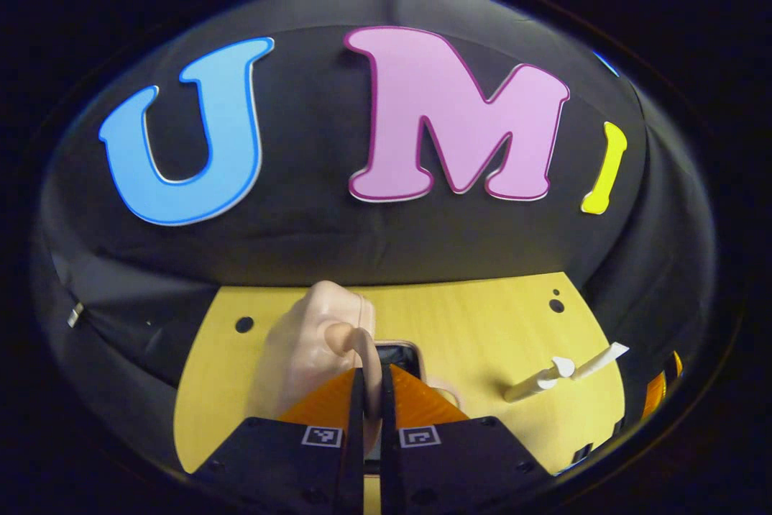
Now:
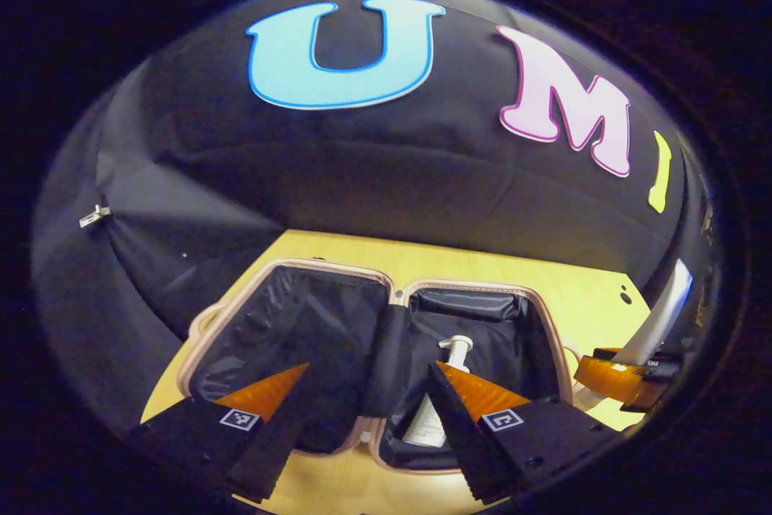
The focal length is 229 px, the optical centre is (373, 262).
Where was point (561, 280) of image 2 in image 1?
[473, 301]
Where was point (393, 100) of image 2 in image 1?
[243, 196]
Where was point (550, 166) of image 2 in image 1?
[430, 216]
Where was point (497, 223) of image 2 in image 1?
[388, 270]
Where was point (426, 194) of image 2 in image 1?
[310, 262]
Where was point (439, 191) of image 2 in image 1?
[320, 258]
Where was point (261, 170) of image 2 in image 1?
[176, 259]
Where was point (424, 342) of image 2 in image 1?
hidden
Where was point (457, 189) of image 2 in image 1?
[335, 255]
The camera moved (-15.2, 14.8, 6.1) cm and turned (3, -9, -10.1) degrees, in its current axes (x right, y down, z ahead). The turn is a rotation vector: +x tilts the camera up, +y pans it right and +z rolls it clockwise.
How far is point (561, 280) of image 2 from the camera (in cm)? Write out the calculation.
Same point in image 1: (473, 301)
Lens distortion: too large to triangulate
Depth ~ 44.4 cm
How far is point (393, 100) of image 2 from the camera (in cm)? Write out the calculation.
Same point in image 1: (243, 196)
Lens distortion: too large to triangulate
Depth ~ 25.7 cm
